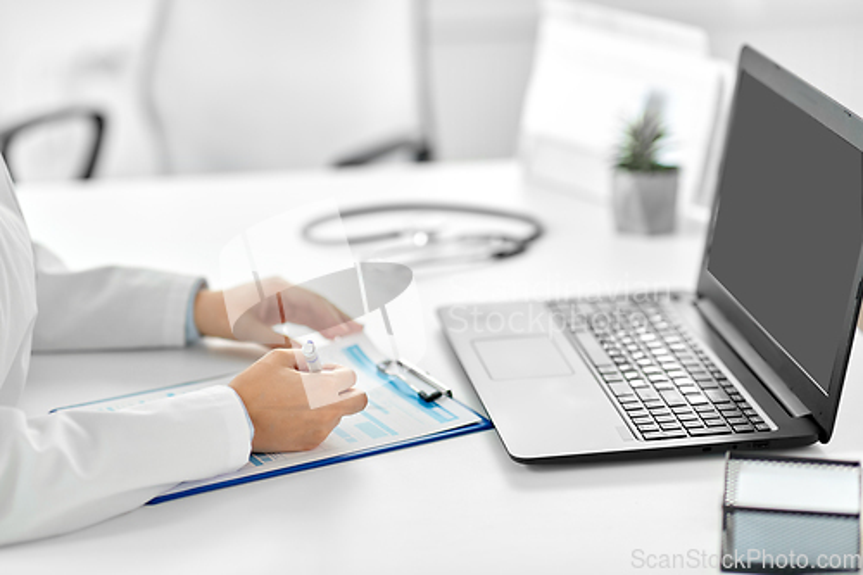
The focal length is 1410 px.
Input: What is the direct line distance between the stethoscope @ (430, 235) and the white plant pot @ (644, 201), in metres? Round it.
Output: roughly 0.22m
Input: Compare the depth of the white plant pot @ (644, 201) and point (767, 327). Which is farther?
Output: the white plant pot @ (644, 201)
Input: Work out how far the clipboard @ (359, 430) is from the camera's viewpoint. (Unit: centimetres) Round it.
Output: roughly 98cm
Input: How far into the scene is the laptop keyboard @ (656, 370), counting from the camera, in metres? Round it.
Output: roughly 1.03m
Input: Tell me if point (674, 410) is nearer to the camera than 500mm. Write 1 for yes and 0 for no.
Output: 0
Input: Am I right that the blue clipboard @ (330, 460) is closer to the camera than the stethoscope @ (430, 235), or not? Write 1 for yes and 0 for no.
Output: 1
